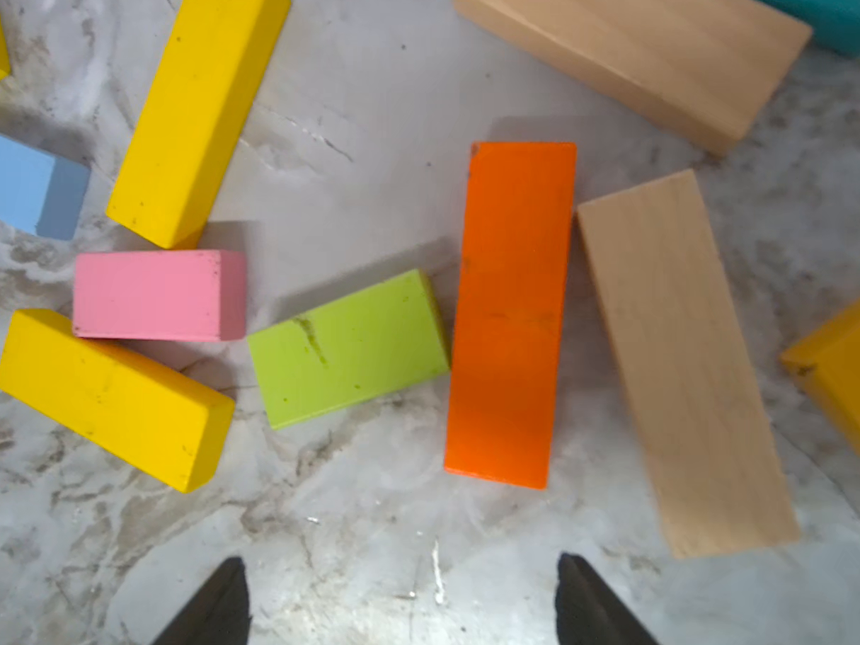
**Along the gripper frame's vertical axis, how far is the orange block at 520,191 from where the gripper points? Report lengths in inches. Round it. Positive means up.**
2

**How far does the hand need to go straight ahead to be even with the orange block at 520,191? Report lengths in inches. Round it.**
3

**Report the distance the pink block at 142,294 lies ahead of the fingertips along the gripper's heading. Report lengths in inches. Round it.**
3

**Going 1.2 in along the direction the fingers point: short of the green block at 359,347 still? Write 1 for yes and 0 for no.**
1

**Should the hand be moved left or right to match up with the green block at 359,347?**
left

